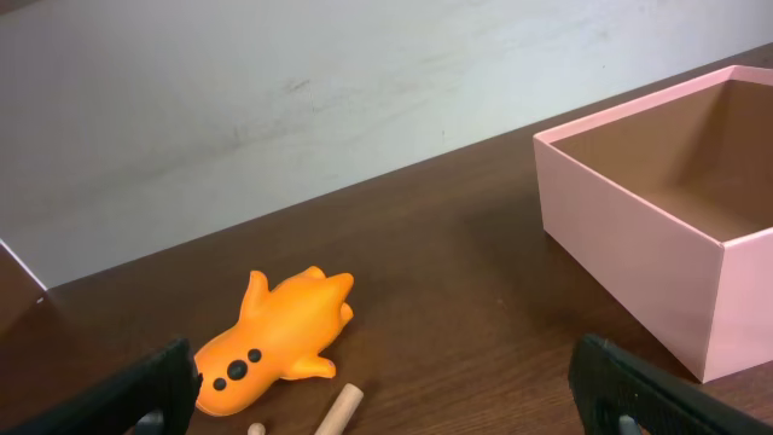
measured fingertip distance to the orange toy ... 23.1 cm.
